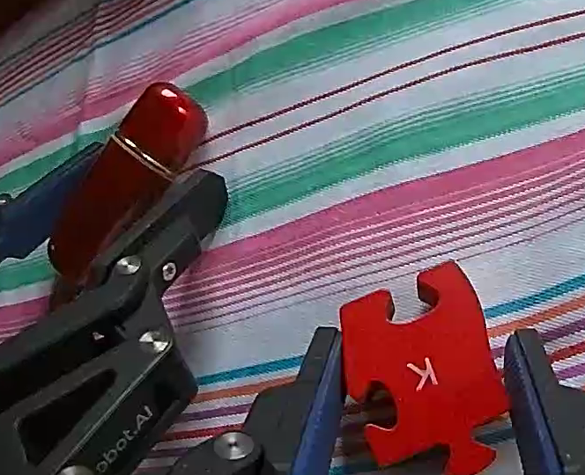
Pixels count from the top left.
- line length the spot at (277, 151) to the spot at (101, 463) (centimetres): 11
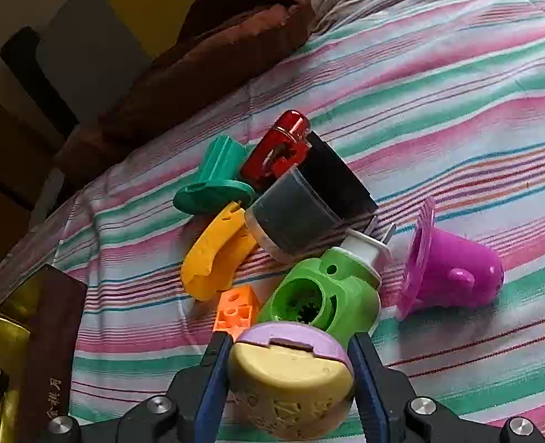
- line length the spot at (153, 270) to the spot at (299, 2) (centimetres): 29
